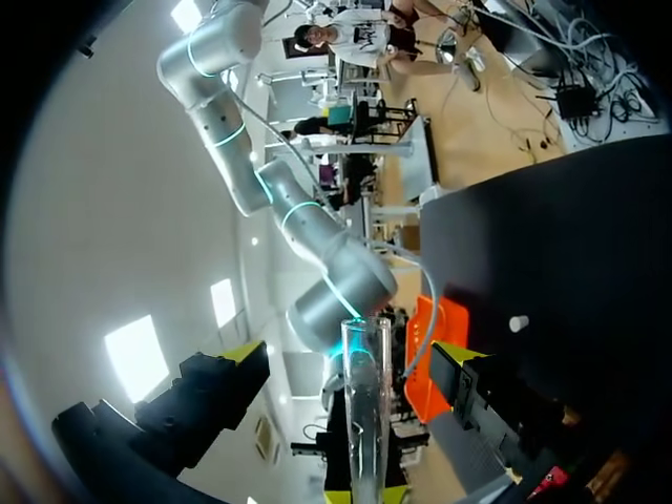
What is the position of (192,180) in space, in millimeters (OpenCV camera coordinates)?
(-1888, -1011, 2105)

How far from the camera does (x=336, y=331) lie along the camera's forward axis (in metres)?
0.317

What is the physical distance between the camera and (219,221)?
115.06 inches

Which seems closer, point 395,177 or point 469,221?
point 469,221

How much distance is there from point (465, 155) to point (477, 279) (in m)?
1.444

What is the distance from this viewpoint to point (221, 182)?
9.529 ft

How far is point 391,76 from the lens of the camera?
2.455m

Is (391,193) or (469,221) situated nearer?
(469,221)

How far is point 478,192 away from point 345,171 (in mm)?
4290

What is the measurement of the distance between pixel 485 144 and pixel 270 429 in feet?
17.381

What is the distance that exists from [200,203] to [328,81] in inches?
145.40

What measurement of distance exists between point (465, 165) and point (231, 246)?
3.439 metres

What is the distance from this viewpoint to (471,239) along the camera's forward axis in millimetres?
382

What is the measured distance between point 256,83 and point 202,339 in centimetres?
531.8

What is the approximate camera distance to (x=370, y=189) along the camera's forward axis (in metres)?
4.389

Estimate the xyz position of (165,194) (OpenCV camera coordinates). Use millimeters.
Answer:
(-1828, -685, 1607)

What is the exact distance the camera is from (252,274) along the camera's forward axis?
4.009 m

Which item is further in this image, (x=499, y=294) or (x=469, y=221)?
(x=469, y=221)

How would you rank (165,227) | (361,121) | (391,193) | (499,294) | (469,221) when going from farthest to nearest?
1. (391,193)
2. (361,121)
3. (165,227)
4. (469,221)
5. (499,294)

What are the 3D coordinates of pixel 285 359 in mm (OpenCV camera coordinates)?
(-1655, 2567, 5375)

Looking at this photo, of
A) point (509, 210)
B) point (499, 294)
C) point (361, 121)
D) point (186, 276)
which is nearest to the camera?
point (509, 210)

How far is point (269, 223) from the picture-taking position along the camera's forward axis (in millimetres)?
5007

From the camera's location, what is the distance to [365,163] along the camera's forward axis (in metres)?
4.094
